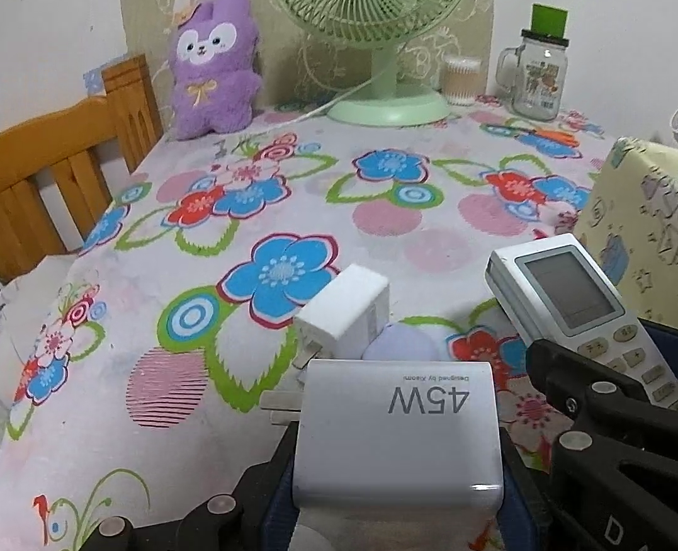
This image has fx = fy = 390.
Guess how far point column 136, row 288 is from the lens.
0.267 meters.
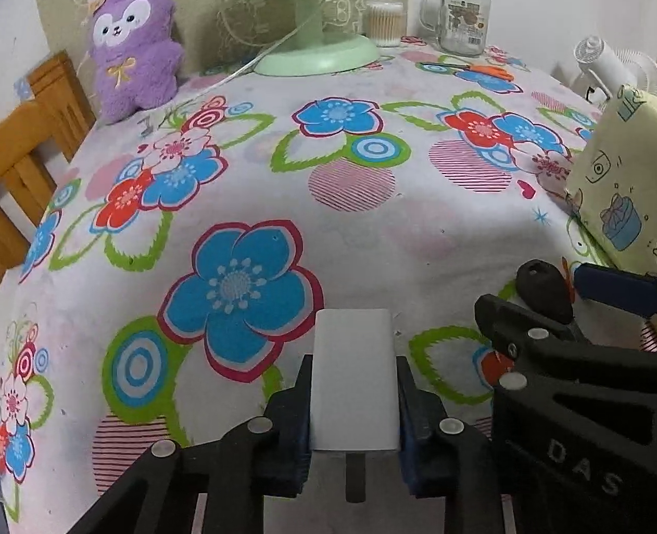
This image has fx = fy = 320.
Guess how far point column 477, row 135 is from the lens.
0.228 meters.
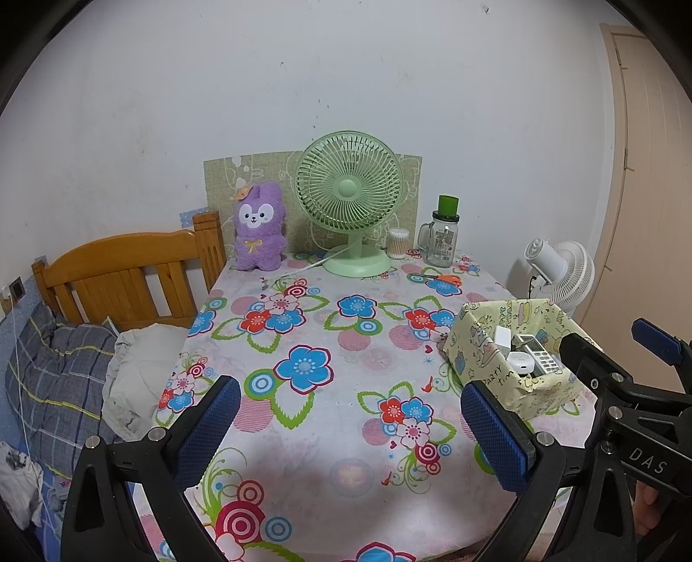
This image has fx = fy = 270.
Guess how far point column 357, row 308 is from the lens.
0.504 meters.
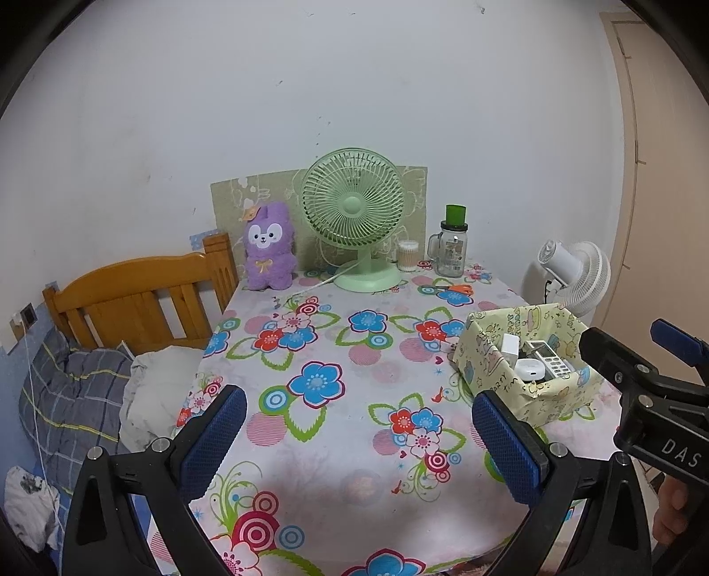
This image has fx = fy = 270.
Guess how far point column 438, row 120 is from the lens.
0.598 meters.
